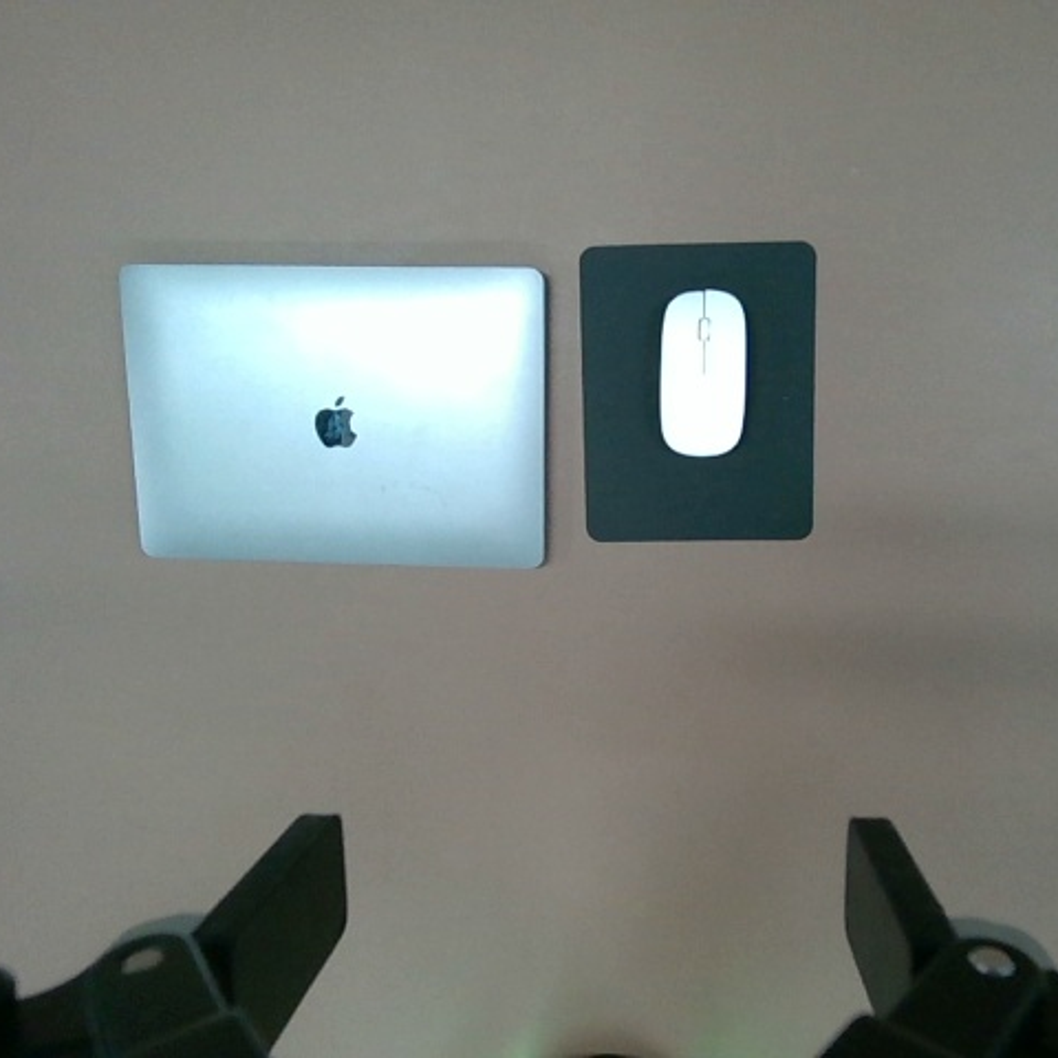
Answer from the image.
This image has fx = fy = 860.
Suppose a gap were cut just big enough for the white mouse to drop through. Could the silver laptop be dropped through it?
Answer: no
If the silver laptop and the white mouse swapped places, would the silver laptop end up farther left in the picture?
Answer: no
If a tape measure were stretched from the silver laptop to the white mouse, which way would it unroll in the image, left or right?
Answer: right
